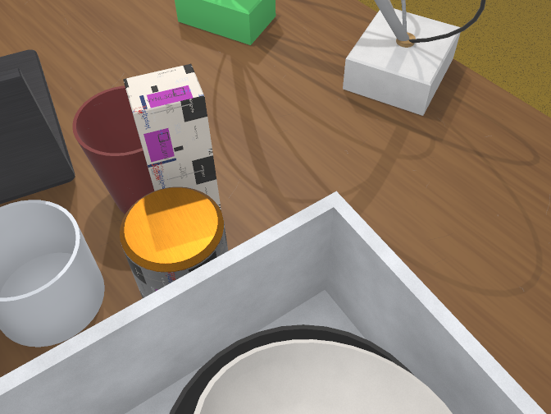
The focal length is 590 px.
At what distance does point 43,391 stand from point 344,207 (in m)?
0.226

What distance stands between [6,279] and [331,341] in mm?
299

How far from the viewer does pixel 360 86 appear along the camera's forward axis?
2.122 ft

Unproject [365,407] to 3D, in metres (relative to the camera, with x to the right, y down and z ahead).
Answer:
(0.055, 0.123, 0.363)

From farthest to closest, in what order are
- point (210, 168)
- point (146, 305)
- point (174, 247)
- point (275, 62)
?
point (275, 62) > point (210, 168) > point (174, 247) > point (146, 305)

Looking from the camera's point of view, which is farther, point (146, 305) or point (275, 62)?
point (275, 62)

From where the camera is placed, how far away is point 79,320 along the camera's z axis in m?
0.480

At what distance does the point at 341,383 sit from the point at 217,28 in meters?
0.490

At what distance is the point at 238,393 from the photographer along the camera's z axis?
34.4 centimetres

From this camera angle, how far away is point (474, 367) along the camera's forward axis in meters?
0.348

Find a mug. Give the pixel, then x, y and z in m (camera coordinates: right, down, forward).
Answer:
[23,265], at (-0.223, 0.052, 0.524)

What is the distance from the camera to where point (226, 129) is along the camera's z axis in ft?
2.062

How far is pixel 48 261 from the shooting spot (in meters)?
0.526

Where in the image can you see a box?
(174, 129)

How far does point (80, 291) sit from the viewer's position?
463mm

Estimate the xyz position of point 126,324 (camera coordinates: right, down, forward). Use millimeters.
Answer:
(-91, 71, 361)

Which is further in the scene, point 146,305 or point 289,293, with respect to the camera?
point 289,293

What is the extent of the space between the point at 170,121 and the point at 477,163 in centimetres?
33.4

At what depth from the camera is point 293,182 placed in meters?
0.583
